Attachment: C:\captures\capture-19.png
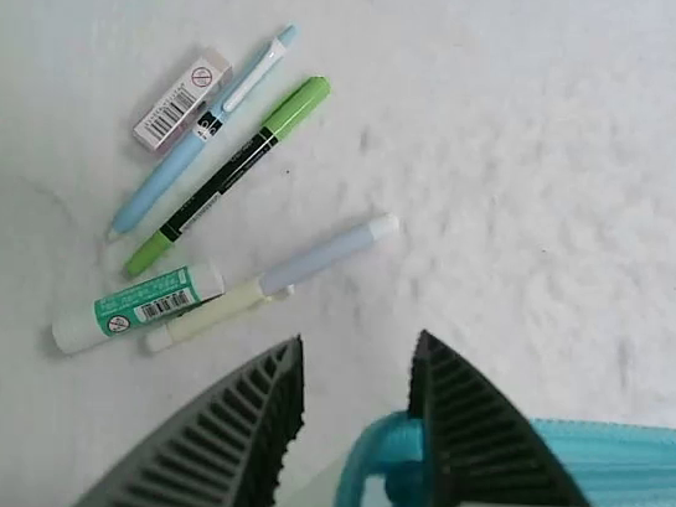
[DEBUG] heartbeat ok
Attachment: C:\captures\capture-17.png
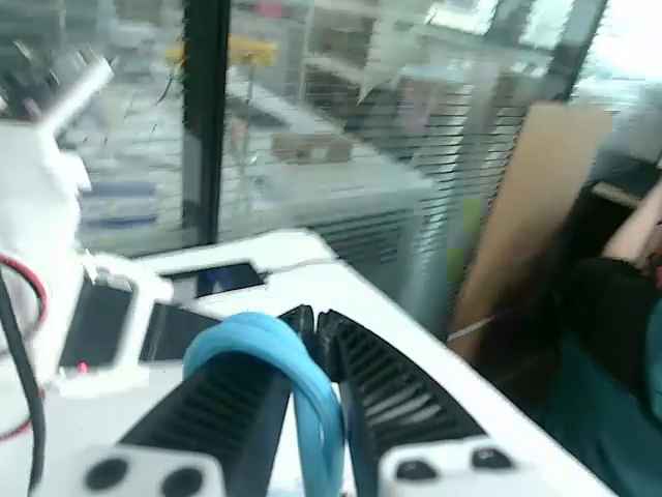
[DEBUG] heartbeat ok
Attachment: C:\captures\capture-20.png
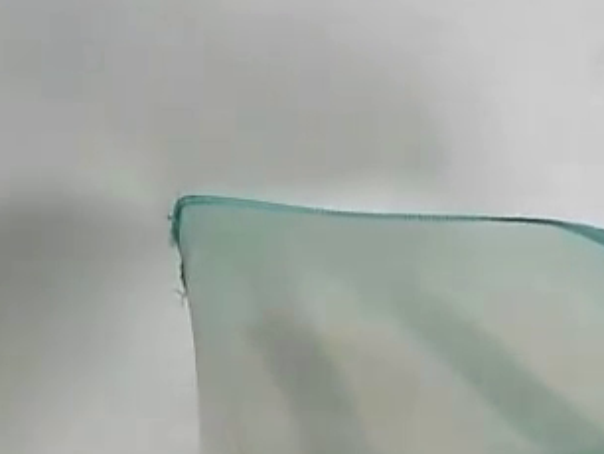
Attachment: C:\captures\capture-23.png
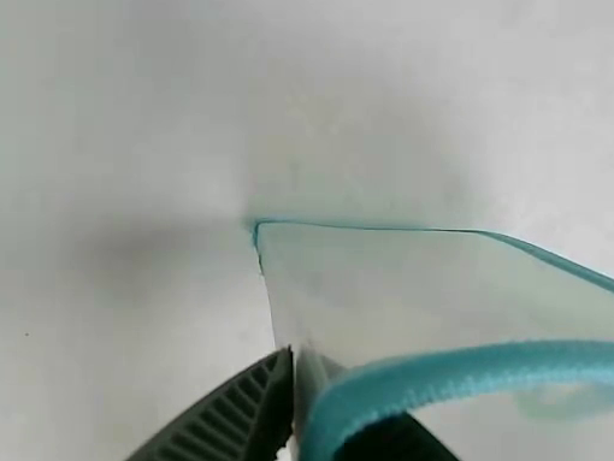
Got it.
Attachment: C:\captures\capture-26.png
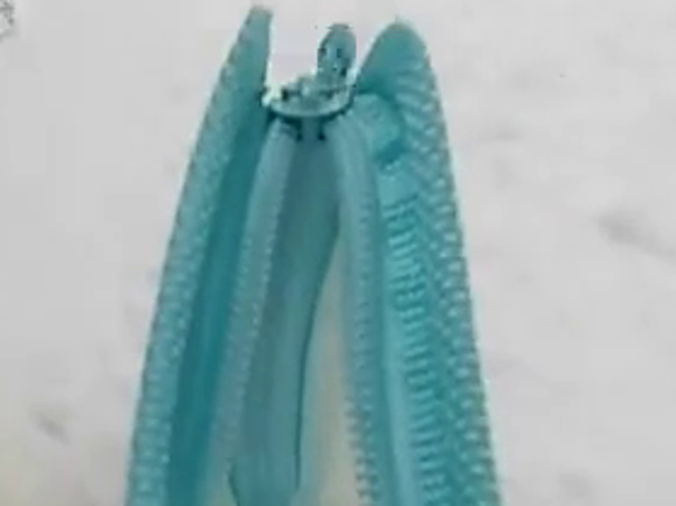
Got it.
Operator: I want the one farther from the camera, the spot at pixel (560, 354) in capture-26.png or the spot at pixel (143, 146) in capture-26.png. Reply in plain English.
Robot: It would be the spot at pixel (143, 146) in capture-26.png.
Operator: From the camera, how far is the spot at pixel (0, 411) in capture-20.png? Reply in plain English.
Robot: Estimated at 31.0 cm.
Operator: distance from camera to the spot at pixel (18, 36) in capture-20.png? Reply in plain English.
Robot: I'd say 36.0 cm.
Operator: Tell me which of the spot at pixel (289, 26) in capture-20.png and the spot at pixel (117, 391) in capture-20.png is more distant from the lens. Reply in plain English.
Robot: Farther: the spot at pixel (289, 26) in capture-20.png
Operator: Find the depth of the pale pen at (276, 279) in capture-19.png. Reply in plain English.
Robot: About 29.1 cm.
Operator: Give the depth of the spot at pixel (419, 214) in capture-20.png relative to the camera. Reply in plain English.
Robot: 36.3 cm from the camera.
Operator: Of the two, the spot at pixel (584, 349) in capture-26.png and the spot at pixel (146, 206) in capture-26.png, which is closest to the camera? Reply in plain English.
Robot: The spot at pixel (584, 349) in capture-26.png is closer.
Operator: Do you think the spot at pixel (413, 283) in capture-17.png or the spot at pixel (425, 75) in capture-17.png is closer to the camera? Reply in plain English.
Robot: That's the spot at pixel (425, 75) in capture-17.png.
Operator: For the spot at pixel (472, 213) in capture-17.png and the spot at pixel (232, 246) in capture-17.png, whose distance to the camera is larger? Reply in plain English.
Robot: The farther one is the spot at pixel (472, 213) in capture-17.png.
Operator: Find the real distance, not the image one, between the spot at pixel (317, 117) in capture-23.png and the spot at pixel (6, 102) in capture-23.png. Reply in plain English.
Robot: About 17.4 cm, straight-line.
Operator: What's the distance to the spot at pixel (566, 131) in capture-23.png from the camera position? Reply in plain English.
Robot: The depth is 33.6 cm.
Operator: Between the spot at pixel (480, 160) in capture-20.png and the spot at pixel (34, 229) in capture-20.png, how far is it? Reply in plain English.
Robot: Roughly 18.1 cm in a straight line.
